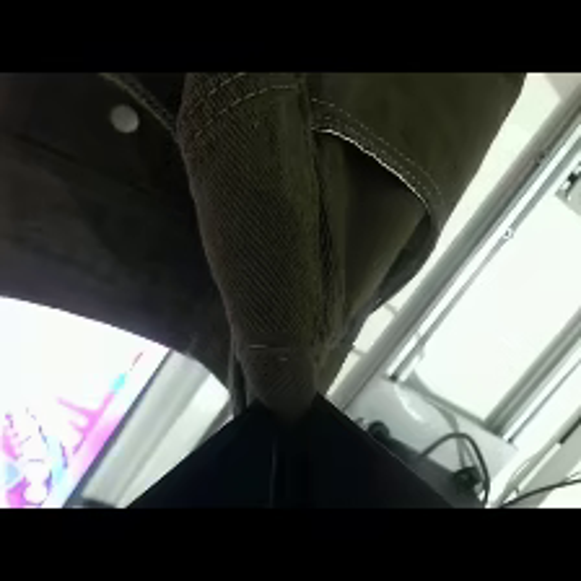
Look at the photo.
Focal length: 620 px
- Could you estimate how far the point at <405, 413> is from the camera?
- Close to 19 inches.
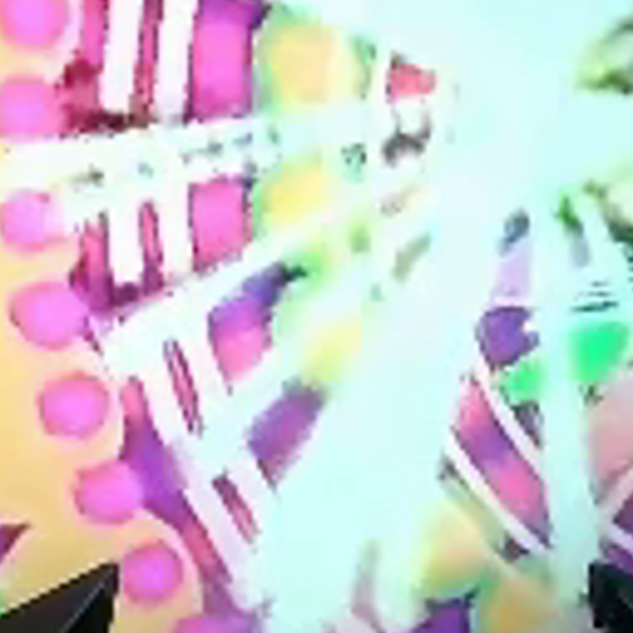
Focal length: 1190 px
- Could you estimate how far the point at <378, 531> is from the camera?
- Close to 13 inches.
